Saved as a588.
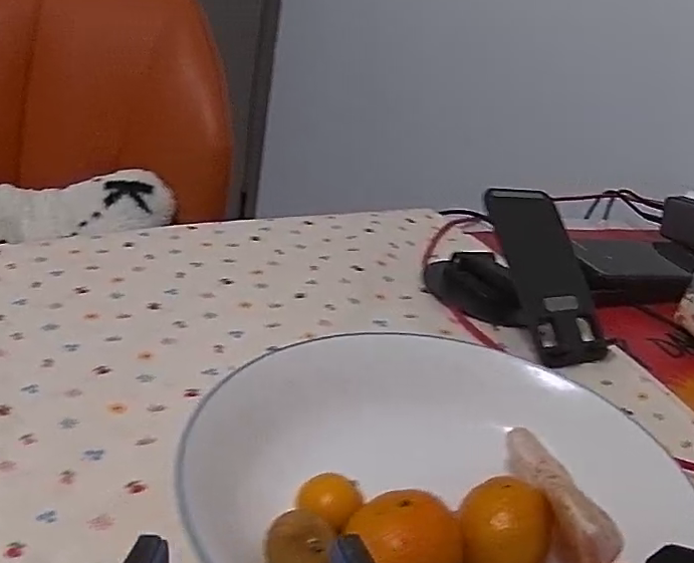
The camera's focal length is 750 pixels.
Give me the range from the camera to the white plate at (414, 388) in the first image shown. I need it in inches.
13.0 inches
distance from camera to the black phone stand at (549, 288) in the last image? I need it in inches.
17.5 inches
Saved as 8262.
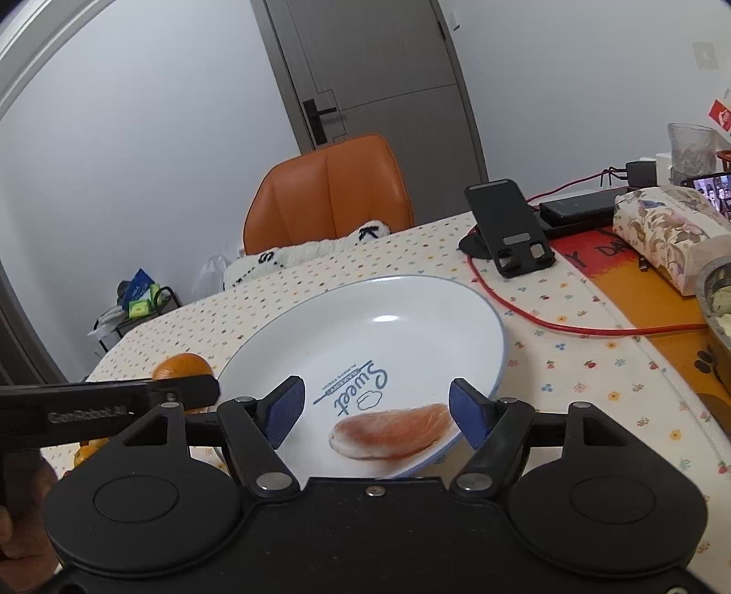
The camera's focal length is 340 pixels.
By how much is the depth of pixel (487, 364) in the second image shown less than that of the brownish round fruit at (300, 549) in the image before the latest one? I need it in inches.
1.7 inches
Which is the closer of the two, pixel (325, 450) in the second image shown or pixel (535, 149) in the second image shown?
pixel (325, 450) in the second image shown
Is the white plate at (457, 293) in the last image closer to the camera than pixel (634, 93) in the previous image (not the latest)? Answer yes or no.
yes
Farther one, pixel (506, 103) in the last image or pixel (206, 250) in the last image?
pixel (206, 250) in the last image
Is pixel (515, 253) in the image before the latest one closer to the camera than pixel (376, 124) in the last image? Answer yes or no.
yes
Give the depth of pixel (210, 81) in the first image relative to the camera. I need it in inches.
27.6 inches
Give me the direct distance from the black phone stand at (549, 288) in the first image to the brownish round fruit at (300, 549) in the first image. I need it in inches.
10.7 inches
